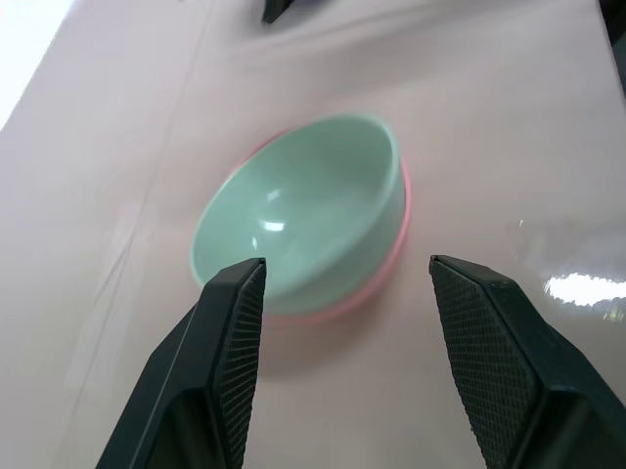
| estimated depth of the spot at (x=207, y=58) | 44.3 centimeters. |
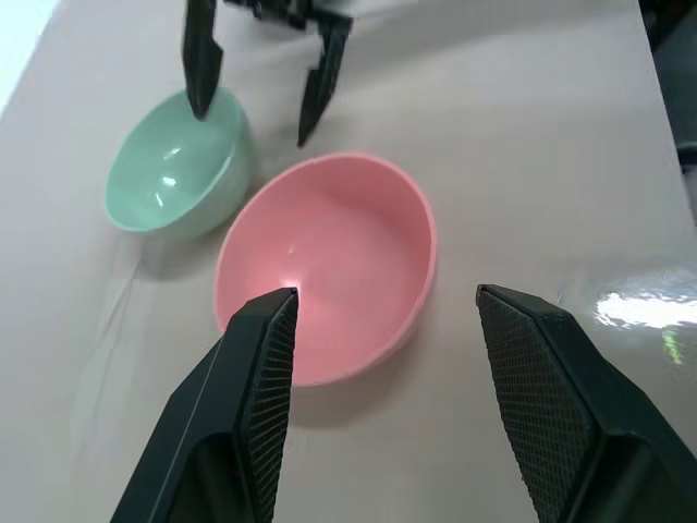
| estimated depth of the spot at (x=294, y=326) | 9.7 centimeters. |
